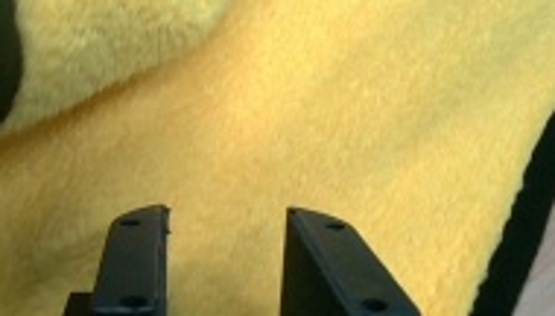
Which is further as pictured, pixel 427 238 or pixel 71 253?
pixel 427 238

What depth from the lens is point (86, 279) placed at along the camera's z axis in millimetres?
95

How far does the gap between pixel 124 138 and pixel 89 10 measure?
0.03 m

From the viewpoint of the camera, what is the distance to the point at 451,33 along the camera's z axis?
0.592 ft

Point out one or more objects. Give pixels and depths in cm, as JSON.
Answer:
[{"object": "yellow cloth", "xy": [278, 65], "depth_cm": 14.7}]

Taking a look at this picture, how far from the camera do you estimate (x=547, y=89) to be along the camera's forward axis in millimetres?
186

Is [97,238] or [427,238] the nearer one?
[97,238]

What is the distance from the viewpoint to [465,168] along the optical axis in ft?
0.52

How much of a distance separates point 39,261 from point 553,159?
0.437 ft

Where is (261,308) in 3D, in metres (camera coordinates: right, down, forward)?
(-0.003, 0.026, 0.107)

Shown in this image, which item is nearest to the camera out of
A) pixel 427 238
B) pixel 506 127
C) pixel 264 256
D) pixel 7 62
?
pixel 7 62

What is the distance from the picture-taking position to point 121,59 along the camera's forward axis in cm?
10.7

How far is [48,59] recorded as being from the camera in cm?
9.4

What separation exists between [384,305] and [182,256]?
0.04 metres

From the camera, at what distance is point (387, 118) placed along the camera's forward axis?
0.15m

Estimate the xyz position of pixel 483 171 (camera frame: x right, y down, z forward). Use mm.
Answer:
(48, 4, 161)

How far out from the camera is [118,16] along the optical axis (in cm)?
10.2

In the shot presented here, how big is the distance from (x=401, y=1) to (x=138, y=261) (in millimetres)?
125
